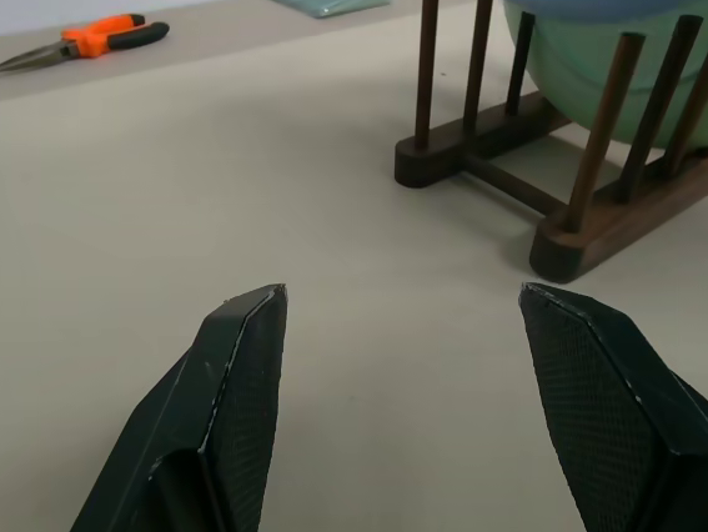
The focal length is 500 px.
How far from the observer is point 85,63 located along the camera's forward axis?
1.409 ft

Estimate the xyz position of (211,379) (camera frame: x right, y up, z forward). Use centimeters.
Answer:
(-1.9, -1.5, 6.7)

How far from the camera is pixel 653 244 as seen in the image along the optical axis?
0.735 ft

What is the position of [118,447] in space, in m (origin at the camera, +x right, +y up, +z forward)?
(-0.029, -0.023, 0.061)

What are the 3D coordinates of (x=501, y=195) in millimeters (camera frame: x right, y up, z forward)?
(77, 37, 257)

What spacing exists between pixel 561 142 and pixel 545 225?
0.12m

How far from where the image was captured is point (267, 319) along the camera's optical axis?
8.7 cm

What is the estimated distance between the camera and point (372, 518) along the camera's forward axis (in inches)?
4.39

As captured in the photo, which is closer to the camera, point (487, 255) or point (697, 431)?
point (697, 431)

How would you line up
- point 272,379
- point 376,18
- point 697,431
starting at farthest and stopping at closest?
1. point 376,18
2. point 272,379
3. point 697,431

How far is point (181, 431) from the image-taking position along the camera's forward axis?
0.199ft

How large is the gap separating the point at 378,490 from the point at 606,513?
5.8 centimetres

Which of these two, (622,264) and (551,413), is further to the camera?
(622,264)

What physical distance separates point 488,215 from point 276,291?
0.570 ft

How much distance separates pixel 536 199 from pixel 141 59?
370 millimetres

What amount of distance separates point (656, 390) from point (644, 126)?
0.566 ft

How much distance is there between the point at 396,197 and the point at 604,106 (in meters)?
0.11

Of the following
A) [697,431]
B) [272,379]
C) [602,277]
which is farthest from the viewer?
[602,277]

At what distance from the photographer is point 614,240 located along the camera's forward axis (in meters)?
0.21

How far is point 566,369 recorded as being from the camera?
8.3 centimetres

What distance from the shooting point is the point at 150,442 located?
0.06 metres

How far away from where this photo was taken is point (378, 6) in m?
0.54

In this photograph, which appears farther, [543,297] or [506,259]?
[506,259]
